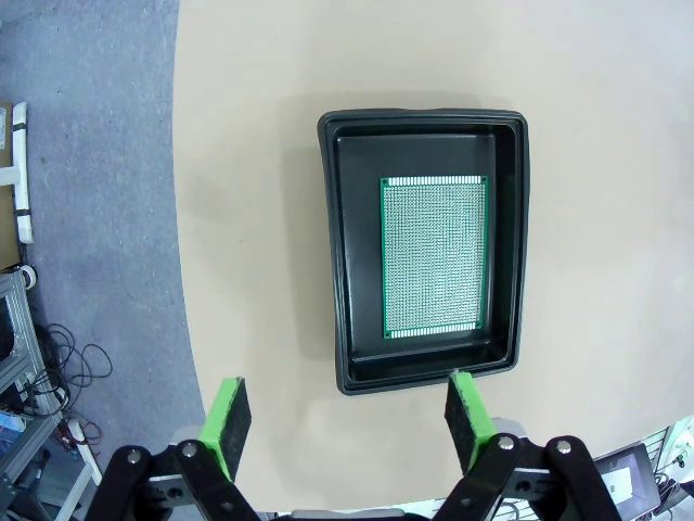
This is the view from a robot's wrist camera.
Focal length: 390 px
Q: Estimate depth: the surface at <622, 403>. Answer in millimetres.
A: 356 millimetres
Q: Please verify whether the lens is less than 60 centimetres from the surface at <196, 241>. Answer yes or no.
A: Yes
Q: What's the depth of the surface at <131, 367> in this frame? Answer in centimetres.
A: 120.7 centimetres
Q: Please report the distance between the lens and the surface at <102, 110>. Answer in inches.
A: 38.2 inches
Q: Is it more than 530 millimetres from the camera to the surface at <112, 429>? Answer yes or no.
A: Yes
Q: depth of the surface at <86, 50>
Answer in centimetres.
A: 90.6 centimetres
